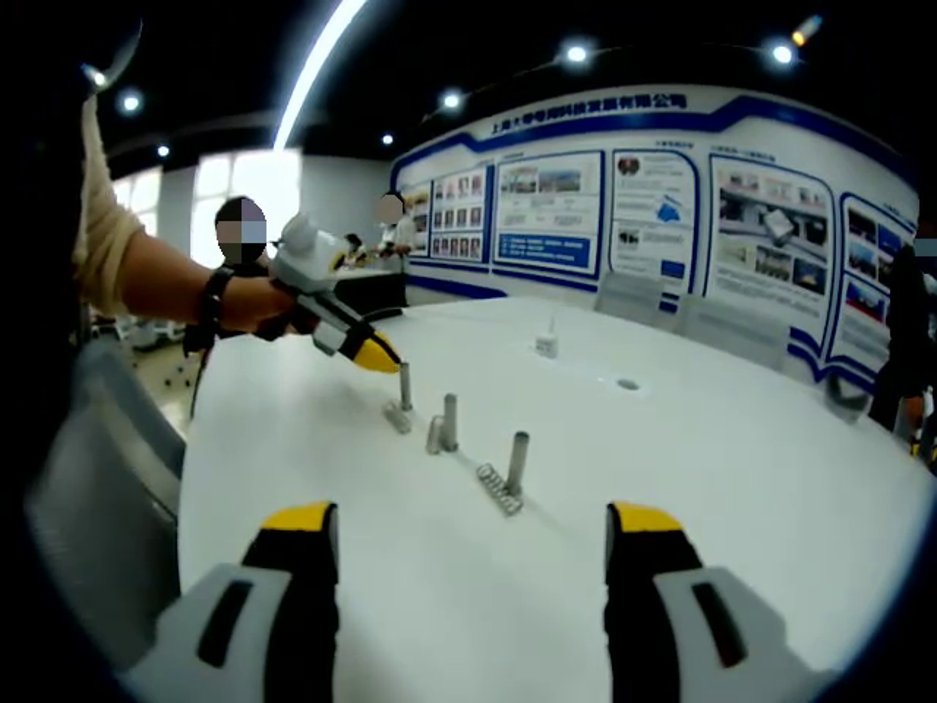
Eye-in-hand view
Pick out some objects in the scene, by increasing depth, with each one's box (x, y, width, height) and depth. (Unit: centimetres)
- metal cylindrical rod: [505, 432, 25, 64], 21.8 cm
- metal cylindrical rod: [441, 393, 17, 58], 28.8 cm
- metal cylindrical rod: [400, 362, 13, 50], 35.3 cm
- small white device: [534, 312, 24, 47], 54.6 cm
- blue white poster board: [609, 149, 89, 145], 164.7 cm
- gray chair: [594, 272, 71, 55], 176.1 cm
- blue white poster board: [495, 151, 108, 126], 234.8 cm
- blue white poster board: [430, 167, 58, 95], 320.0 cm
- blue white poster board: [401, 182, 31, 76], 379.6 cm

